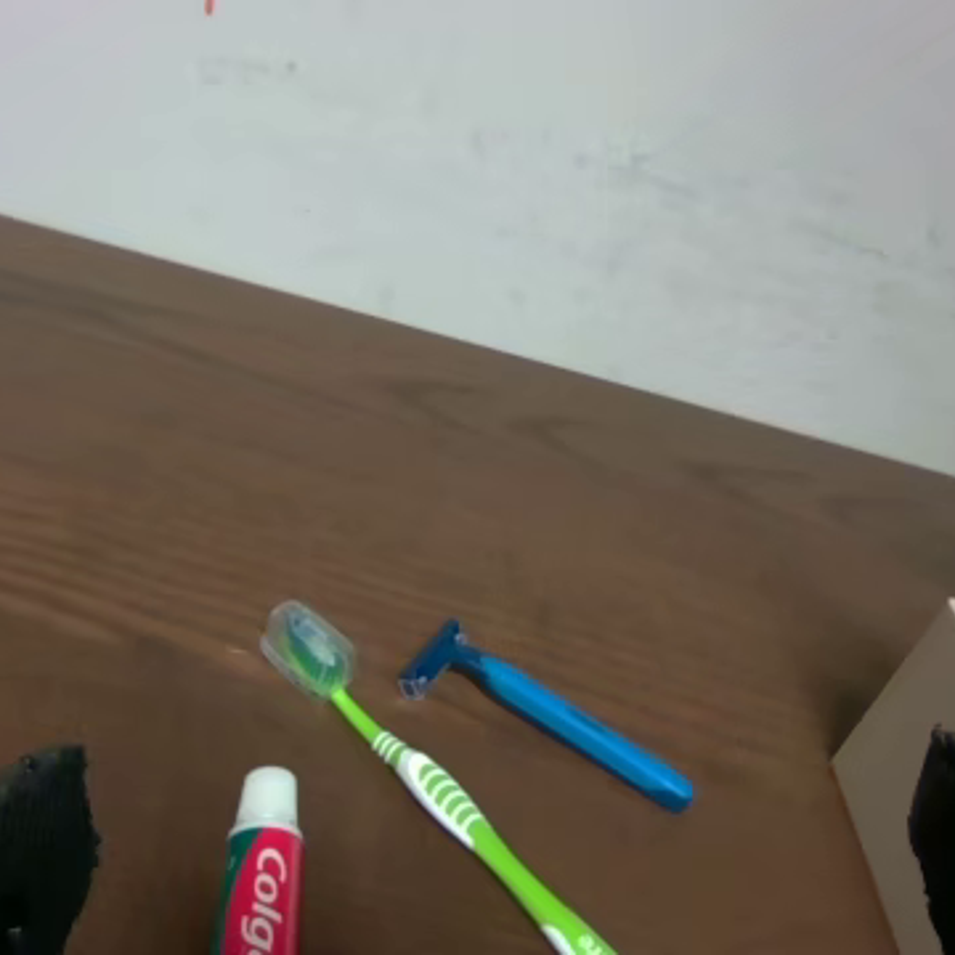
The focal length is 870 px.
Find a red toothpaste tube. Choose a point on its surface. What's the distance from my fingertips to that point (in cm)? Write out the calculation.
Where the fingertips would meet: at (479, 785), depth ≈ 9.5 cm
Red toothpaste tube: at (263, 839), depth ≈ 23.9 cm
Forward = object depth - fingertip depth = 23.9 - 9.5 = 14.4 cm
Right of the fingertips ≈ -6.2 cm
Down from the fingertips ≈ 6.6 cm
Distance = √(forward² + right² + down²) = √(14.4² + (-6.2)² + 6.6²) = 17.0 cm
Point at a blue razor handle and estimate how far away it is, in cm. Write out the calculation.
Location: (547, 712)
Edge pixels: (456, 652), (689, 800)
Span in pixels = √((689 - 456)² + (800 - 652)²) = 276 px
Physical span ≈ 10.2 cm
Distance from the camera = focal length · physical span / span in pixels = 870 · 10.2 / 276 = 32.2 cm
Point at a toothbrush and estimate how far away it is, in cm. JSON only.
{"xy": [306, 648], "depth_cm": 31.5}
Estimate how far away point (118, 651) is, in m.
0.309
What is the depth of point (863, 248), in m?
0.569
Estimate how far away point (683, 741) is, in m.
0.348
